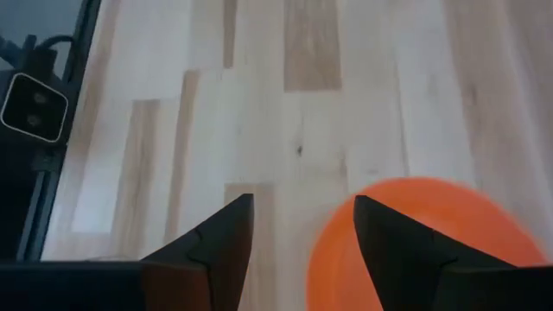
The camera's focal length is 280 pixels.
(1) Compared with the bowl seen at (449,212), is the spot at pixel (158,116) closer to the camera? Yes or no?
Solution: No
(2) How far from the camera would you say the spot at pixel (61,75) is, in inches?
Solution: 9.8
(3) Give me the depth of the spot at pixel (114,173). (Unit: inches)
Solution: 8.9
